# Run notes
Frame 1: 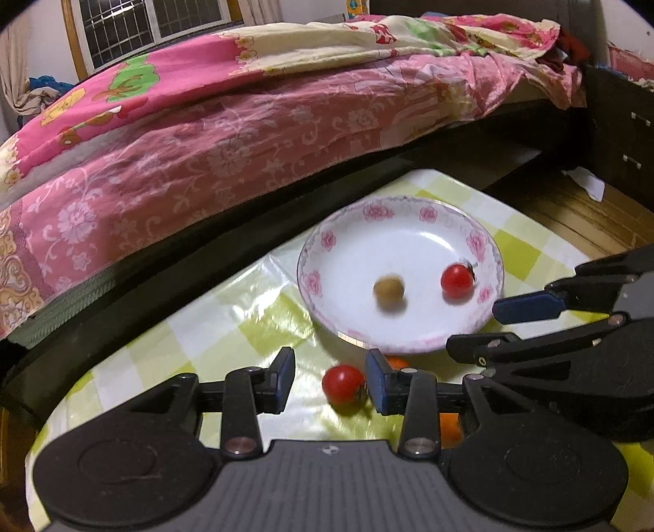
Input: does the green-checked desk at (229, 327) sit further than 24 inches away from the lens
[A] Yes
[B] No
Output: [B]
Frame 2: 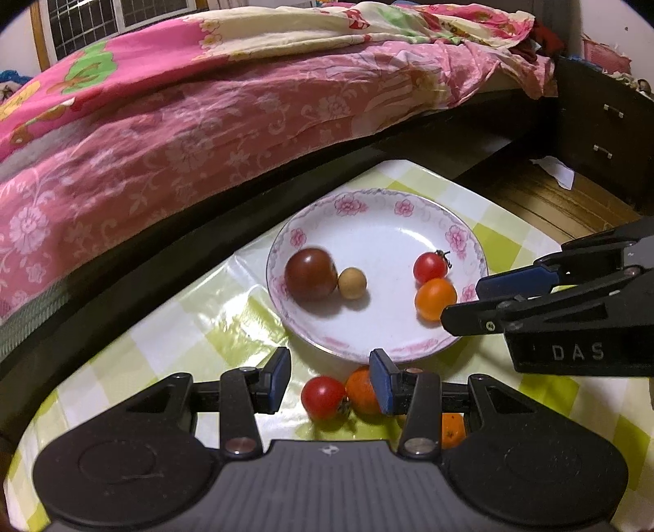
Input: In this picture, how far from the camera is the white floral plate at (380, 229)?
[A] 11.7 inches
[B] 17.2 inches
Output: [A]
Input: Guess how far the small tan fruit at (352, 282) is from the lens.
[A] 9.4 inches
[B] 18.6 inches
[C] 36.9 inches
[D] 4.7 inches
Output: [A]
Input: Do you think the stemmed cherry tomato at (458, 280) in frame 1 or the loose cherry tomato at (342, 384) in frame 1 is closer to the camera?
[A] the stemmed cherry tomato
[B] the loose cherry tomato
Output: [B]
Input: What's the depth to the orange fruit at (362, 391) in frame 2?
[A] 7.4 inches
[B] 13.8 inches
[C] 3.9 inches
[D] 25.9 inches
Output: [A]
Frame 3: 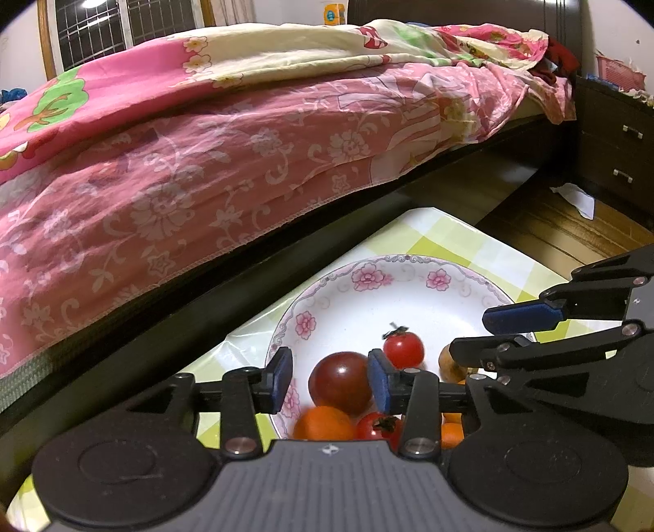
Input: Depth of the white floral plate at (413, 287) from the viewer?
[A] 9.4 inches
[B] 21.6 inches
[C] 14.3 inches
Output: [A]
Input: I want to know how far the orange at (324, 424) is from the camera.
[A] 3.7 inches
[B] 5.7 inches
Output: [B]
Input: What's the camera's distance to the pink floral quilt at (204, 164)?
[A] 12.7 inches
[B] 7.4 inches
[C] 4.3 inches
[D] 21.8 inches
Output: [B]
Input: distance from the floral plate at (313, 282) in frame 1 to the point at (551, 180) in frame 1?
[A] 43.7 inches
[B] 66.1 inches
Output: [A]
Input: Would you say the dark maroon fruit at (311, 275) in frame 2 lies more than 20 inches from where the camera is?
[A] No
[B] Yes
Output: [A]
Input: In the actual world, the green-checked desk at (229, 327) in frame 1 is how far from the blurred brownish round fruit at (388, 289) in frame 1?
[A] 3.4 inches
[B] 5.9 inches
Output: [B]
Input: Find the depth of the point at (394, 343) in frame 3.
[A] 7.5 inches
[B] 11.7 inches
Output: [A]
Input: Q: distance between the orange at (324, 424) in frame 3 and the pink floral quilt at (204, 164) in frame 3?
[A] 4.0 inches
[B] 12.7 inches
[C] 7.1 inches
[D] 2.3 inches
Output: [C]
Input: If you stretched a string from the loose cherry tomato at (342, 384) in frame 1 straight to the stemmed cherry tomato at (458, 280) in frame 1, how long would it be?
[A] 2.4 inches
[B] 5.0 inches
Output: [B]
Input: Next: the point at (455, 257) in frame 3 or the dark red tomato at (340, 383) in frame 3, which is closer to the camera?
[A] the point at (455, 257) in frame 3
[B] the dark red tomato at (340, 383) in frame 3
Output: [B]
